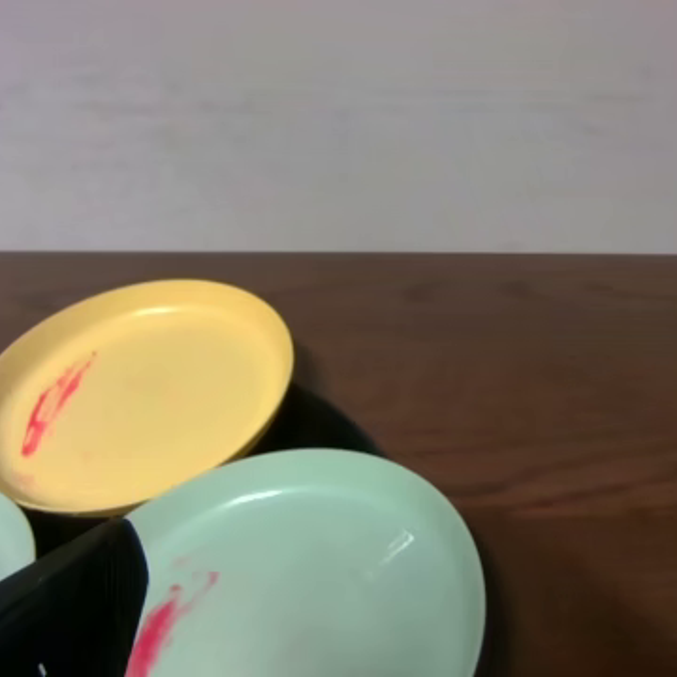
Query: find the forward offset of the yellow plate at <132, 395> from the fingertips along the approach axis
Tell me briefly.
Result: 9.7 inches along the approach axis.
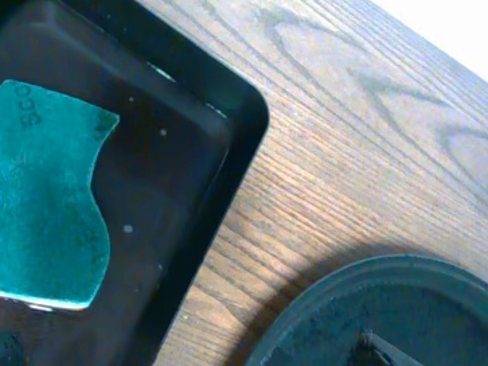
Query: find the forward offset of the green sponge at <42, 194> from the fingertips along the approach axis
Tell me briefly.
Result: 5.4 inches along the approach axis.
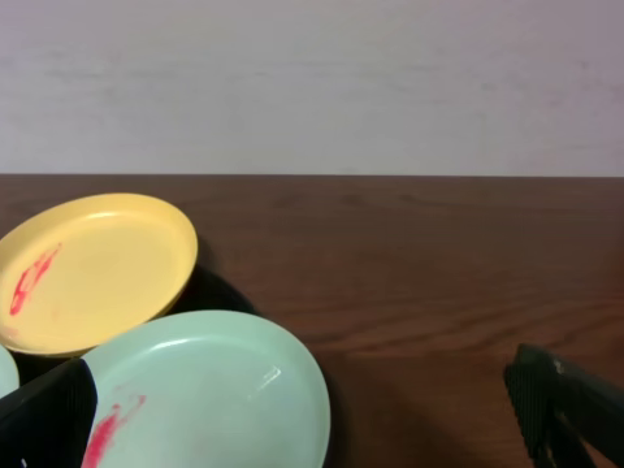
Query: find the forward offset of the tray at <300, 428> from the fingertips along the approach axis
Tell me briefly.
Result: 3.8 inches along the approach axis.
